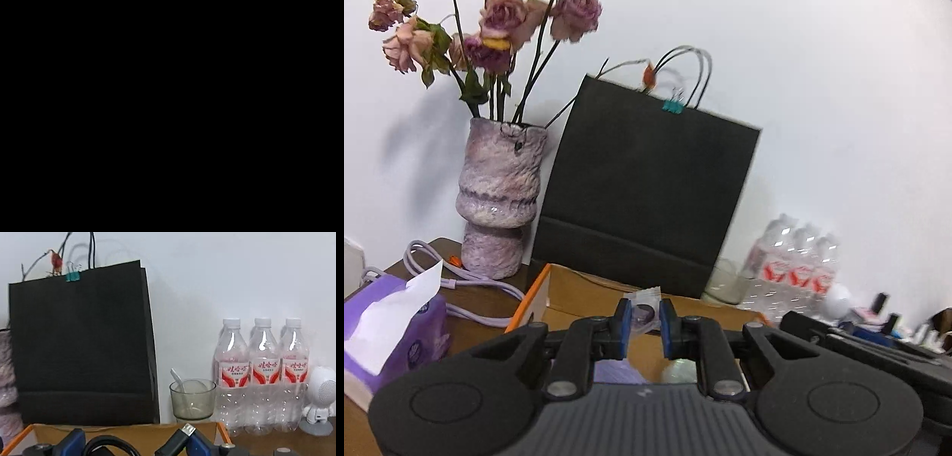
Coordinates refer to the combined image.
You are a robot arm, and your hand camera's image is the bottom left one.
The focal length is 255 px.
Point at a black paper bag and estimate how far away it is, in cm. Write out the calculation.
Location: (84, 352)
Edges: (77, 279), (90, 426)
Apparent size = √((90 - 77)² + (426 - 279)²) = 148 px
True size ≈ 24.8 cm
Depth = focal length × true size / apparent size = 255 × 24.8 / 148 = 42.7 cm
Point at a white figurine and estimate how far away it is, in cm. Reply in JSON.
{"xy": [319, 400], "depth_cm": 40.4}
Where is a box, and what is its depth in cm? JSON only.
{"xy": [221, 431], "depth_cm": 35.6}
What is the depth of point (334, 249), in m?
0.370
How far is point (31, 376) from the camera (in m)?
0.428
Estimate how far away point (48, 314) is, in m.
0.404
